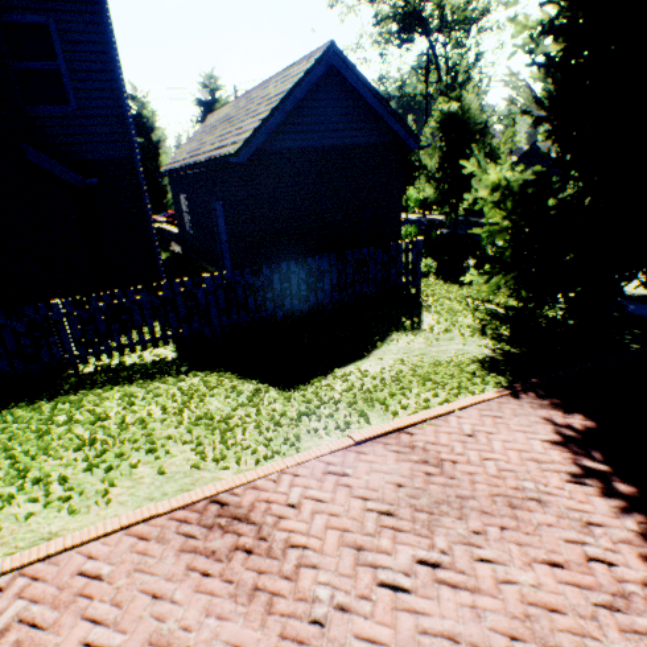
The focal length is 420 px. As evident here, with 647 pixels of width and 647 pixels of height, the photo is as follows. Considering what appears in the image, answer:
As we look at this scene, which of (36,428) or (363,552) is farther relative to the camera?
(36,428)

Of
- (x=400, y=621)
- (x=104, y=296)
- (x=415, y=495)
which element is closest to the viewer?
(x=400, y=621)

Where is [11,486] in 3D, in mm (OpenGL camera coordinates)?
(-3620, -1893, -4645)

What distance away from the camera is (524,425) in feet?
19.6

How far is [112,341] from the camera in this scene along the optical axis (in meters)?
8.83

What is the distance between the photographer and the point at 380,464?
16.6 feet

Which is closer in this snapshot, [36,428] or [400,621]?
[400,621]

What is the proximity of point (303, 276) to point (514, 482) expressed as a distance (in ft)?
19.6

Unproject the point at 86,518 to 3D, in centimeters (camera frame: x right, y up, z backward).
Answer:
(-249, -205, -422)

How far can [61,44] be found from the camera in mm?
8728

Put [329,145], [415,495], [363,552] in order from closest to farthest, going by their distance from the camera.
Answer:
[363,552]
[415,495]
[329,145]

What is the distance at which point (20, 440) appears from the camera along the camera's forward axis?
5.40m

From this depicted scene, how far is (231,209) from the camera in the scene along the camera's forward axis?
1227cm

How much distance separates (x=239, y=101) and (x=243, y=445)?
47.8 feet

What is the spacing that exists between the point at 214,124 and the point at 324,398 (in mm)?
13928

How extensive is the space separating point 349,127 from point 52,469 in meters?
11.0

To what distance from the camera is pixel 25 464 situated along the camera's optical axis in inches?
197

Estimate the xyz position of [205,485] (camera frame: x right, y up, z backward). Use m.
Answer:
(-1.36, -1.87, -4.70)

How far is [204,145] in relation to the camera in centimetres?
1489

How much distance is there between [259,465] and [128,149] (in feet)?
26.8

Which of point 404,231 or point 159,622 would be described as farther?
point 404,231

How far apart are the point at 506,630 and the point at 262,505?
243 centimetres

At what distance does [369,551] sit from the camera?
376cm
